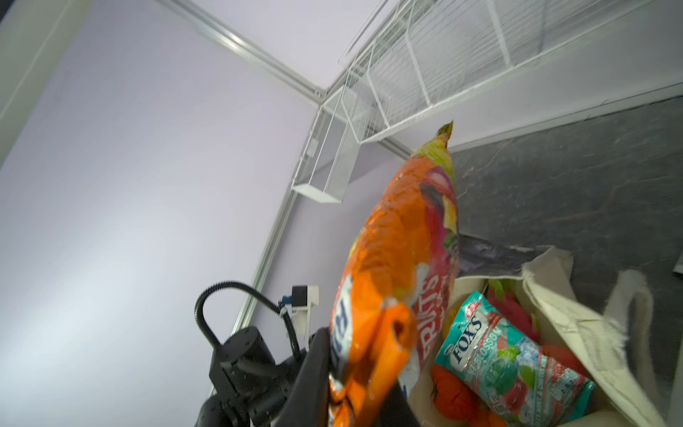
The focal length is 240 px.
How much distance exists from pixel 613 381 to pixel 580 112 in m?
0.47

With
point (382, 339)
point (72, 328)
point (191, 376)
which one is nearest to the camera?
point (382, 339)

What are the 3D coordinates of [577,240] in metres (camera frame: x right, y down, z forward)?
(0.395, 0.055, 0.406)

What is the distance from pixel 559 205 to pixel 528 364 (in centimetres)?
28.3

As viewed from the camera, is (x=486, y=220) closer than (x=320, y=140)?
Yes

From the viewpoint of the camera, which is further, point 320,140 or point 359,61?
point 320,140

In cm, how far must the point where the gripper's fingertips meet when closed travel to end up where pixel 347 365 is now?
3.0

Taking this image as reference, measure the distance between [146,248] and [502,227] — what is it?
2.665ft

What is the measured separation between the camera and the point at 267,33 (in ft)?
1.92

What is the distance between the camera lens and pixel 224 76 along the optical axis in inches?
25.16

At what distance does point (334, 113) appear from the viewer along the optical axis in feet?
2.26

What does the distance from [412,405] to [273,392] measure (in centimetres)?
23.8

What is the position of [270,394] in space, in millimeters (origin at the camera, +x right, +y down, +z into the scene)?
(-102, 243, 329)

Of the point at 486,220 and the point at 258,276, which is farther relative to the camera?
the point at 258,276

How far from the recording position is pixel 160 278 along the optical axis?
573mm

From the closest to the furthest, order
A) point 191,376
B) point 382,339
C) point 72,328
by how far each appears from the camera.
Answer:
point 382,339
point 72,328
point 191,376

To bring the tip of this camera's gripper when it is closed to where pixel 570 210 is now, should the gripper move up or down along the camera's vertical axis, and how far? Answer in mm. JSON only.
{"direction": "up", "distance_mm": 42}

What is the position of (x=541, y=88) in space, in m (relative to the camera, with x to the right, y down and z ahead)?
(0.390, -0.218, 0.475)

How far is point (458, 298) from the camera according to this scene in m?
0.47

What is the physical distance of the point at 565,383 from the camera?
0.974 feet

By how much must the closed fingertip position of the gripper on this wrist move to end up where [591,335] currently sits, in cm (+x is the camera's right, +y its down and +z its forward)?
(22.9, 6.2, 12.7)

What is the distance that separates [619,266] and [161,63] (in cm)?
96.9

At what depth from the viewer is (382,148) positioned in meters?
0.86

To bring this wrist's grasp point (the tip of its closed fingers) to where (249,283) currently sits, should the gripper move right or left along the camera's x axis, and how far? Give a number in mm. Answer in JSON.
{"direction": "left", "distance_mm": 260}

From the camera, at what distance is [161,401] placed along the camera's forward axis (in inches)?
22.41

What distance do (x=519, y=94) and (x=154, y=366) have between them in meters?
1.00

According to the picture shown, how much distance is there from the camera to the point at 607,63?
39.2 cm
